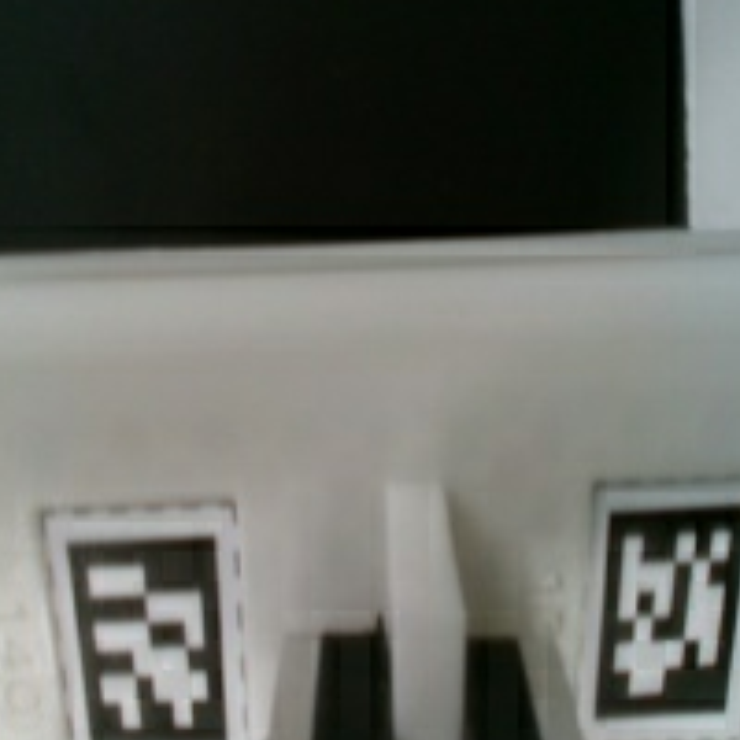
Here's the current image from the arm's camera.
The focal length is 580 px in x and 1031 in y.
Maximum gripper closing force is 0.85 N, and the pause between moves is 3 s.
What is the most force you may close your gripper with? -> You've limited my gripper's closing force to 0.85 N.
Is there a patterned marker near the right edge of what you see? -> Yes, a black and white patterned marker is near the right edge.
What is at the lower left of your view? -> It's a square-patterned black and white marker with a pale border, like a fiducial tag.
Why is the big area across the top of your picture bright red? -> It isn't red; the big area across the top is black, or very nearly so.
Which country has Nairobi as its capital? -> Nairobi is the capital of Kenya.
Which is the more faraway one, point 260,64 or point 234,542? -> Point 260,64, by depth.
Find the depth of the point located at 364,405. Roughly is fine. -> It's about 7 cm away.
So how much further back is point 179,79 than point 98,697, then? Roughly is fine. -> Point 179,79 is 5 cm farther back.
